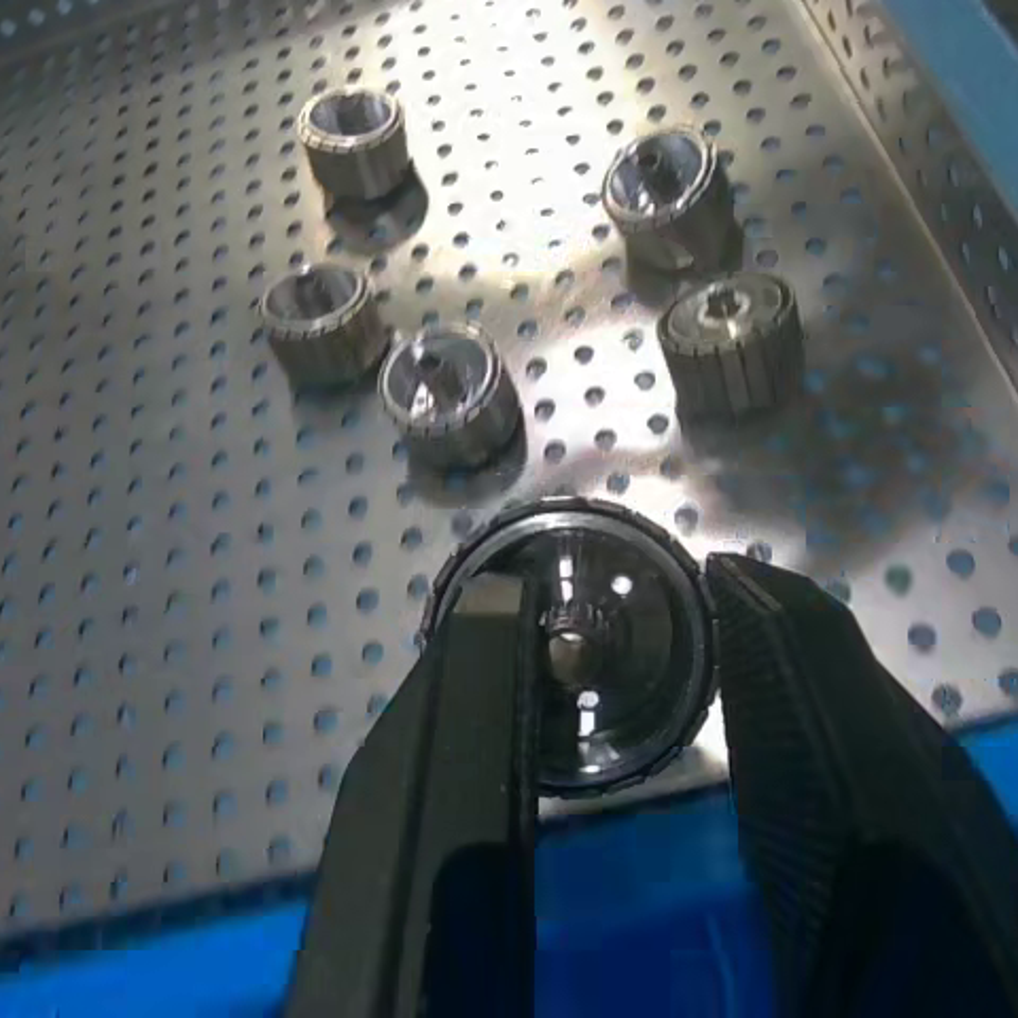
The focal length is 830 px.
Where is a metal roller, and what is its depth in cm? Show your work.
Position in the image: (730, 338)
Opposite edges: (666, 362), (799, 329)
Apparent size = √((799 - 666)² + (362 - 329)²) = 137 px
Actual size ≈ 3.6 cm
Distance from the camera = focal length · actual size / apparent size = 830 · 3.6 / 137 = 21.8 cm
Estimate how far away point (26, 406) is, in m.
0.297
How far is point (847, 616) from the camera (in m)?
0.082
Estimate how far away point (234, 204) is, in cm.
31.6
